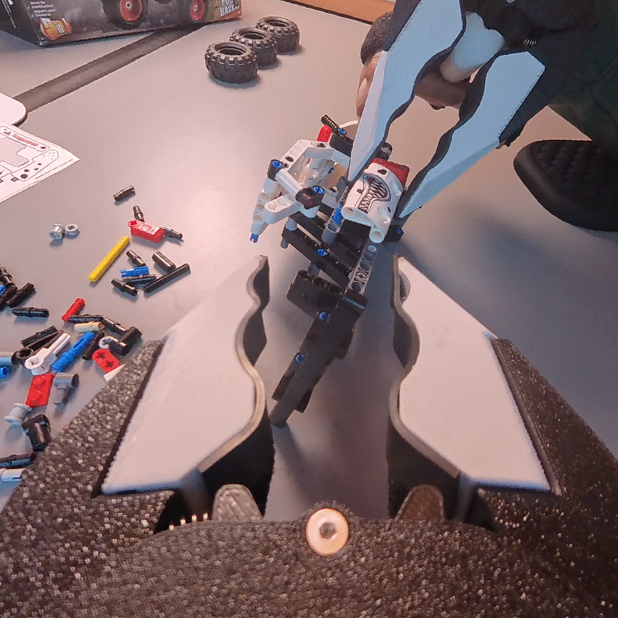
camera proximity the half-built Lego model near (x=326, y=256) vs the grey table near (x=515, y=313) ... the half-built Lego model
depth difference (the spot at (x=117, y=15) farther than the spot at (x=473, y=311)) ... 19.1 centimetres
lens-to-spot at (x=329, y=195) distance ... 20.9 centimetres
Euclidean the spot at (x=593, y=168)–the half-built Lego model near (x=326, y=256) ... 32.2 centimetres
